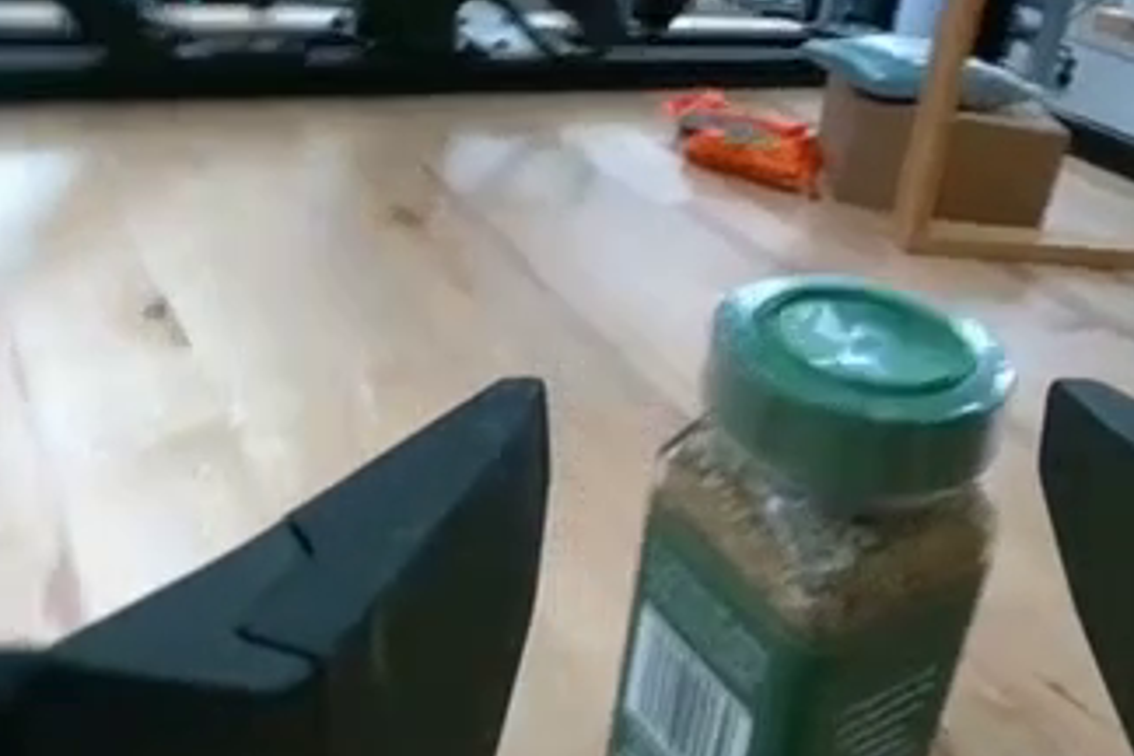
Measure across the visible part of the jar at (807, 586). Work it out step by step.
Physical size ≈ 5.1 cm
Endpoints: (643, 558), (971, 614)
Size in the image = √((971 − 643)² + (614 − 558)²) = 333 px
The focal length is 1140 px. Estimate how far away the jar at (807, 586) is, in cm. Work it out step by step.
Distance = focal length × physical size / size in the image = 1140 × 5.1 / 333 = 17.5 cm
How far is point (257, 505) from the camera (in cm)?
27.7
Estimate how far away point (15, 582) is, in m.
0.240
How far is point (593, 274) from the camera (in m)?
0.433
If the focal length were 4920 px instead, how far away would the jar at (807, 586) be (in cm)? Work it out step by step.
Distance = focal length × physical size / size in the image = 4920 × 5.1 / 333 = 75.4 cm
